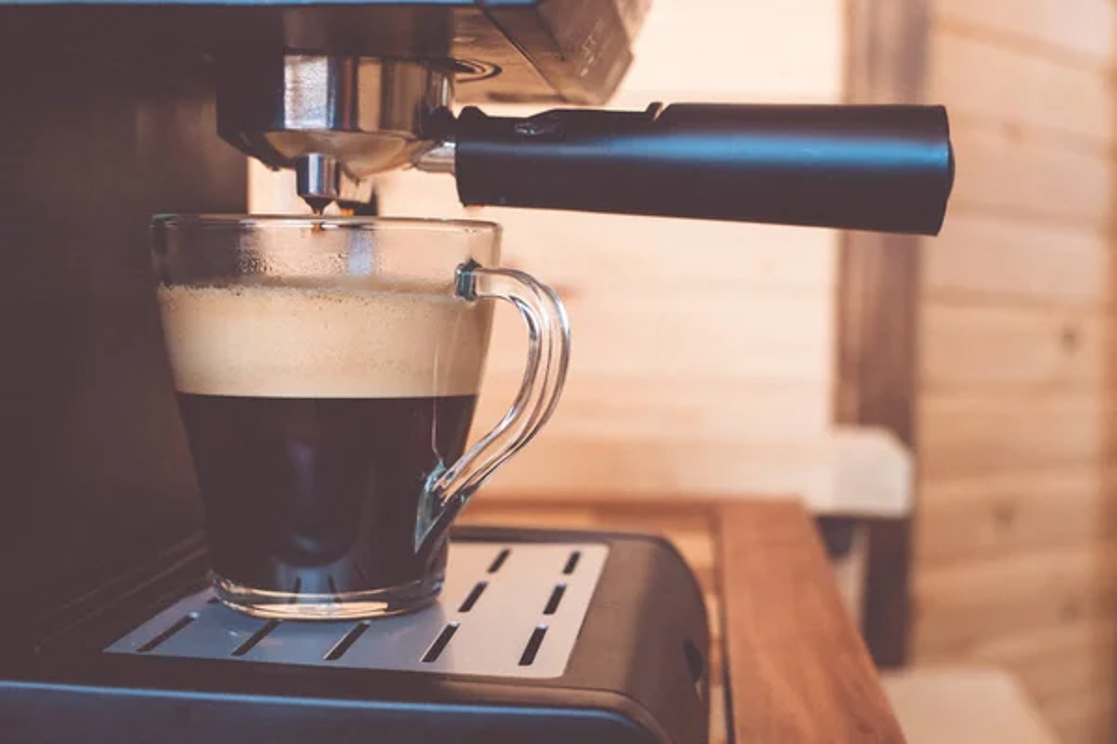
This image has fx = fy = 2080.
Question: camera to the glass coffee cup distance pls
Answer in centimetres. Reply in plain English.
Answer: 46.7cm.

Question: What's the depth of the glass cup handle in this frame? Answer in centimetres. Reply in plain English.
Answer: Estimated at 47.6cm.

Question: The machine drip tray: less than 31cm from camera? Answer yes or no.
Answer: no

